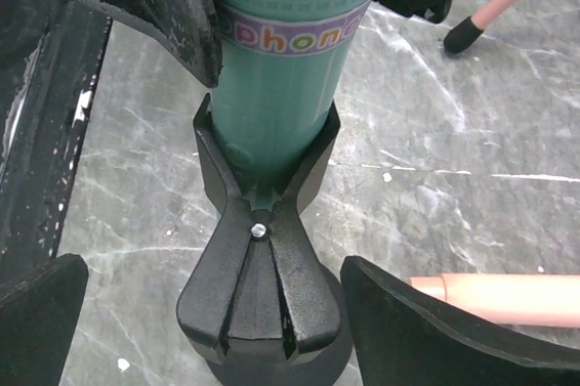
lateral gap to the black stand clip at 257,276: 0.014 meters to the right
